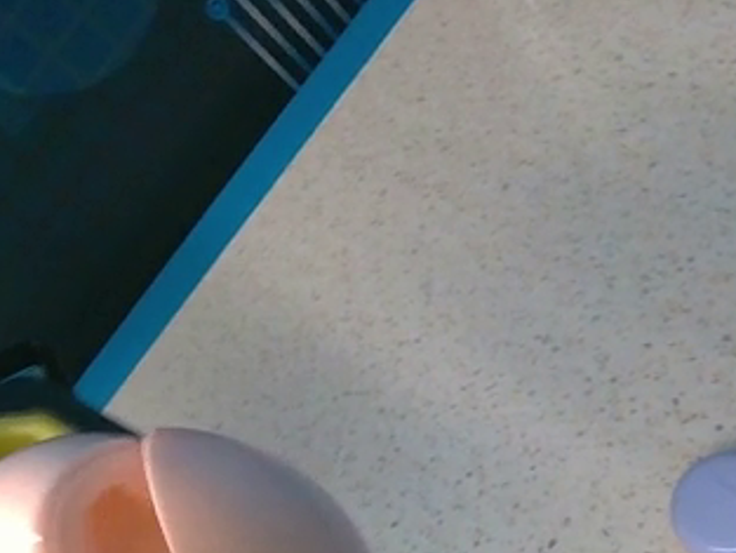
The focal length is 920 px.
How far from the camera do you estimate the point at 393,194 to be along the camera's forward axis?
2.065ft

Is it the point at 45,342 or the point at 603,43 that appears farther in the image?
the point at 45,342

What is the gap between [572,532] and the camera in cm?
40.8

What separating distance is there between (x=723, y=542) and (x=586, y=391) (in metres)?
0.116

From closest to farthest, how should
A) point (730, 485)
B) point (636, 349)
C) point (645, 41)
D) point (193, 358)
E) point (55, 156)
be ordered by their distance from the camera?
point (730, 485)
point (636, 349)
point (645, 41)
point (193, 358)
point (55, 156)

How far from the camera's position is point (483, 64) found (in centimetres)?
64.8

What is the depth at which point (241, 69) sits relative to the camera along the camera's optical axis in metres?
0.777

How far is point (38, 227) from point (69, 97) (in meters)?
0.100

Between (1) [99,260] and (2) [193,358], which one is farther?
(1) [99,260]

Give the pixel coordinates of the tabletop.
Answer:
[734,137]

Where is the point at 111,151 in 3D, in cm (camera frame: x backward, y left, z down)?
(-73.8, 19.7, -9.5)

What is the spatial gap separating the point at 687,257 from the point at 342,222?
0.870ft

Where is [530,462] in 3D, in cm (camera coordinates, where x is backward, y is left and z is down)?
(-44.3, -8.0, 9.1)

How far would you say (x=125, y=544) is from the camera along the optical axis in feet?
0.328

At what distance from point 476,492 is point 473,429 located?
3.7 centimetres

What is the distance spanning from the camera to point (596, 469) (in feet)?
1.376

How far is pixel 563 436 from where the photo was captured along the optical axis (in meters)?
0.441

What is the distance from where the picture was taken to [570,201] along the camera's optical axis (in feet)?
1.725
